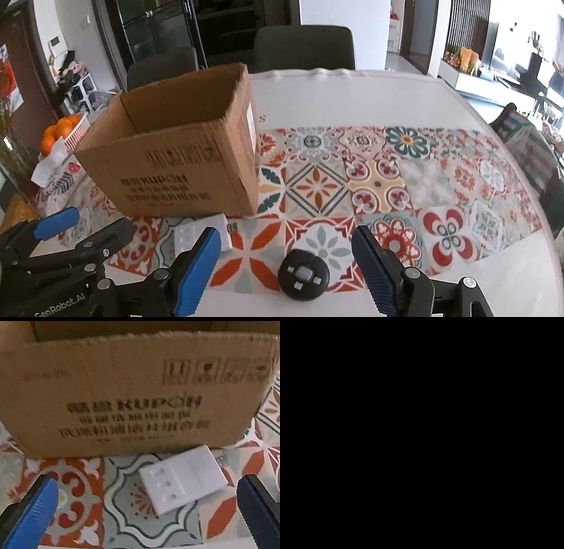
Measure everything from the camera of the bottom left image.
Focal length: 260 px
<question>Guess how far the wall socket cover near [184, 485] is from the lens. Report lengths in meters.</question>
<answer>0.238</answer>
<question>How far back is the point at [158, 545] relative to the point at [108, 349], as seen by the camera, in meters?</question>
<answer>0.077</answer>
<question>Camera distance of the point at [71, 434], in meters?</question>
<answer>0.222</answer>
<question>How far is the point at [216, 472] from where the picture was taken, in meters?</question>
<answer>0.243</answer>
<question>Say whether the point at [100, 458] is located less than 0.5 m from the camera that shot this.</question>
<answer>Yes.</answer>
